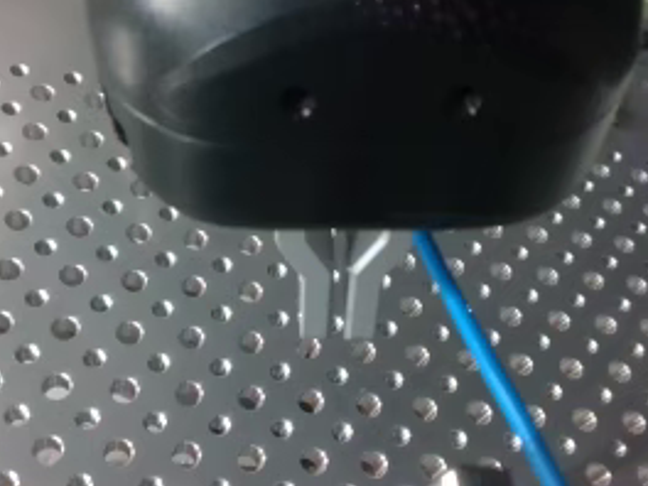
**Question:** I want to know how far the spot at [23, 322] is from the camera. Answer in cm. Tell me briefly.
**Answer:** Maybe 23.1 cm.

**Question:** What's the z-distance of the spot at [352, 401] from the camera, in cm? Tell me briefly.
**Answer:** I'd say 24.7 cm.

**Question:** For the log: distance between the spot at [352, 401] and the spot at [23, 322], in cm? Tell me briefly.
**Answer:** It's about 10.9 cm.

**Question:** Please compute the straight-line distance between the spot at [180, 266] and the spot at [298, 452]. Answer in cm. Tell me briefly.
**Answer:** Just about 7.6 cm.

**Question:** From where this photo was taken, how far away is the spot at [8, 438], in cm? Tell me briefly.
**Answer:** 21.0 cm.

